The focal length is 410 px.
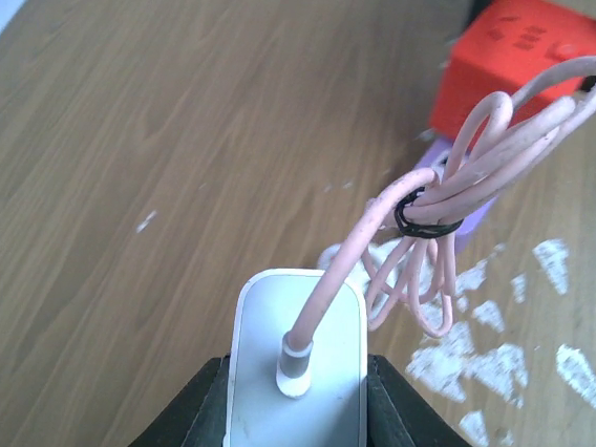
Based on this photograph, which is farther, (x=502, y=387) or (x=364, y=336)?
(x=502, y=387)

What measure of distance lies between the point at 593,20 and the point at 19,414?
39.5cm

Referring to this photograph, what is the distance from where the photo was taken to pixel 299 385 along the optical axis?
7.9cm

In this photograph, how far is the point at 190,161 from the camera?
0.32 meters

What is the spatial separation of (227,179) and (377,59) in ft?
0.51

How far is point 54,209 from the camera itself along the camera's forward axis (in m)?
0.32

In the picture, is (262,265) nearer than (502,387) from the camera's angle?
No

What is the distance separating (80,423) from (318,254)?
181mm

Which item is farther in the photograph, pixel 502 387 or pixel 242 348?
pixel 502 387

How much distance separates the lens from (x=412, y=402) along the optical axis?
2.61 inches

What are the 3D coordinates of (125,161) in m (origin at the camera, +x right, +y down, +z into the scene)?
(-0.138, -0.050, 0.330)

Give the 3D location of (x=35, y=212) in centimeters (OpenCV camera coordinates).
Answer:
(-20.7, -0.9, 32.1)

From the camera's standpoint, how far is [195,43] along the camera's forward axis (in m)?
0.38

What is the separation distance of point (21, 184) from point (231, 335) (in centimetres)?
22.7

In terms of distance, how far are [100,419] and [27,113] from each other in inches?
11.04

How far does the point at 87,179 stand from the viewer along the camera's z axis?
12.87 inches

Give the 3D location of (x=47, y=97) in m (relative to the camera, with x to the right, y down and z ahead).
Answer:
(-0.229, -0.116, 0.375)

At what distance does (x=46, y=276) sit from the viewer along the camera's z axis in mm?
294

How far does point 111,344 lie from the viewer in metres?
0.27

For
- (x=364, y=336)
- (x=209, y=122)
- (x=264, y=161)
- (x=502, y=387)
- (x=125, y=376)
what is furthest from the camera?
(x=209, y=122)

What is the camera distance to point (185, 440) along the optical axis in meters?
0.06

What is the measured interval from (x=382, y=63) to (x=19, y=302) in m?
0.33

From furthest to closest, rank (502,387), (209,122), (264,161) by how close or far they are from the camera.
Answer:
1. (209,122)
2. (264,161)
3. (502,387)
